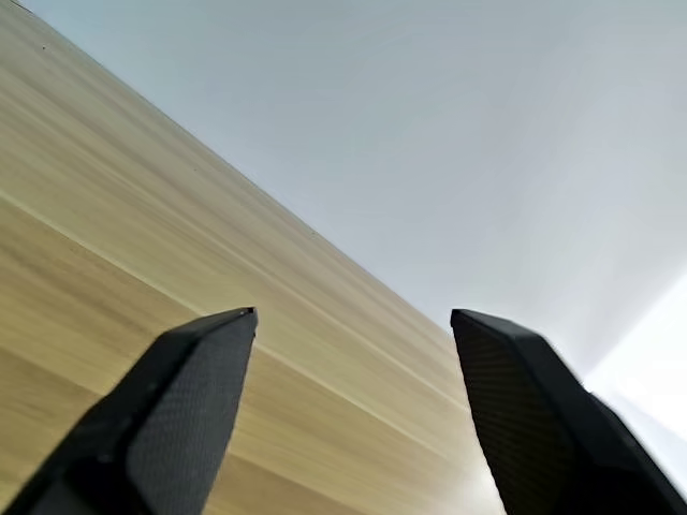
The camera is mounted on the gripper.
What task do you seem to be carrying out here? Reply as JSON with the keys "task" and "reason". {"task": "unclear", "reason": "no object to handle is in view, only plain surroundings"}
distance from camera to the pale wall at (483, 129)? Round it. 60 centimeters.
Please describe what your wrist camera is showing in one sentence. Two dark gripper fingers reach in from the bottom of the view, in front of a light wood-grain surface that meets a plain pale surface along a diagonal edge, with a bright area at the right.
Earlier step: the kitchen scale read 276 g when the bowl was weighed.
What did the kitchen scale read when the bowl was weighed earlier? The scale read 276 g.
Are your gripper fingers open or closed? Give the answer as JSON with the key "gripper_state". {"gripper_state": "open"}
